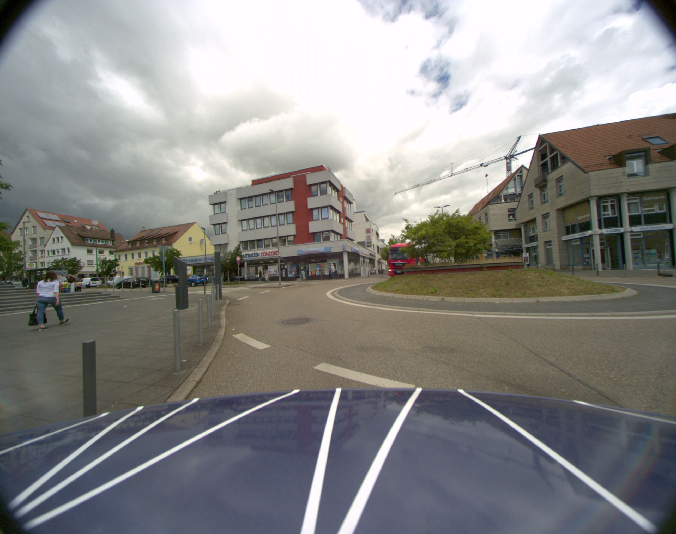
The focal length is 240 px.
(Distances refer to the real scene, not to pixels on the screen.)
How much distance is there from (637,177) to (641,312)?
82.3ft

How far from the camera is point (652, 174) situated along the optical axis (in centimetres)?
2109

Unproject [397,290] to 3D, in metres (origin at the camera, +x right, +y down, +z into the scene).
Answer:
(2.93, 1.05, 11.92)

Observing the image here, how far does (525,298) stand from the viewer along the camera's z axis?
8666 millimetres

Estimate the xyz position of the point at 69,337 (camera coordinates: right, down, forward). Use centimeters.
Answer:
(-735, 185, 646)

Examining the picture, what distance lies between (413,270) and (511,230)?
3535cm

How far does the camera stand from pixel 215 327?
7139mm

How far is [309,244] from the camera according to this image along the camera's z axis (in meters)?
32.2

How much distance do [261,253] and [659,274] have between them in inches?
1519

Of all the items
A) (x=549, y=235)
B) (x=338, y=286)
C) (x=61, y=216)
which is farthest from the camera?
(x=61, y=216)

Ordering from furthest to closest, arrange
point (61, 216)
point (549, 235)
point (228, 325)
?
1. point (61, 216)
2. point (549, 235)
3. point (228, 325)

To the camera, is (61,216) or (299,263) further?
(61,216)

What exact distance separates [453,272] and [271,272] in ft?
88.8

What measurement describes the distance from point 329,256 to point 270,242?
13.0 m

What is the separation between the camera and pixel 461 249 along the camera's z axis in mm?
13923

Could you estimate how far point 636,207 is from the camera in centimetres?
2215

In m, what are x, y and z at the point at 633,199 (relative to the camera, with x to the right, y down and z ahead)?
(27.69, -6.60, 22.36)

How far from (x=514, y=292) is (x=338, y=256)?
22.5 meters

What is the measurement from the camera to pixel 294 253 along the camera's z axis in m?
33.0

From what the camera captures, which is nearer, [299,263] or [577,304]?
[577,304]

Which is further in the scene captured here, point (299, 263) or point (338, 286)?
point (299, 263)

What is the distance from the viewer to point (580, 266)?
24924 mm

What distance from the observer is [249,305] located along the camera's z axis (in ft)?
37.9
